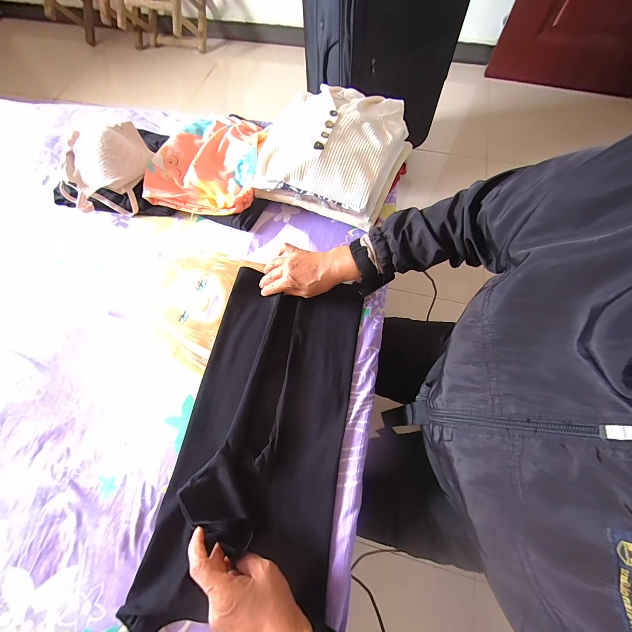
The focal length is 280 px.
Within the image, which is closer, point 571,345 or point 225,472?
point 571,345

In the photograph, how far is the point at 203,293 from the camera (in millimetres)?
537

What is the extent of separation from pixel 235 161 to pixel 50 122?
1.811ft

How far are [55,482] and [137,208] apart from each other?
50.9 centimetres

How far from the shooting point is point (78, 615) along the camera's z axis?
355mm

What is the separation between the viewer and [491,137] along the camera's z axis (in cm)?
151.5

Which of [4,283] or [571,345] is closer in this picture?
[571,345]

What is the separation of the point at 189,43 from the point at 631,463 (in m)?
2.407

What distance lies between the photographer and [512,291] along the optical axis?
0.224 m

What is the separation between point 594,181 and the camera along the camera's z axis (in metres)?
0.199

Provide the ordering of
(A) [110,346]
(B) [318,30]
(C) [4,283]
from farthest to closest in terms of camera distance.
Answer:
(B) [318,30] > (C) [4,283] > (A) [110,346]

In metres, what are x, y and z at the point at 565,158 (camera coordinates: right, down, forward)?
(0.232, -0.147, 0.264)

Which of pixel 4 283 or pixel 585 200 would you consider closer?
pixel 585 200

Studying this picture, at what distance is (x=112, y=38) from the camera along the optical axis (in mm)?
1665

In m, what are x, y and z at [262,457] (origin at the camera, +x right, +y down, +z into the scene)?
(-0.077, 0.204, 0.408)

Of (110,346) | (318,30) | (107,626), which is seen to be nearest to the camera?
(107,626)

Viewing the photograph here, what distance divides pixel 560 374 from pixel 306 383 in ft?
1.073

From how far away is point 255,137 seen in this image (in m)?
0.595

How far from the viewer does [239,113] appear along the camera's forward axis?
7.605 feet

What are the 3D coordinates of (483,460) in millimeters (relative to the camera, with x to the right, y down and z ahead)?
(129, 112, 218)

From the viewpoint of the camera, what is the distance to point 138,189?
58.8 cm

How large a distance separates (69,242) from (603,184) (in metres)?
0.814

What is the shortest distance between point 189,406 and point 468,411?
0.395 meters
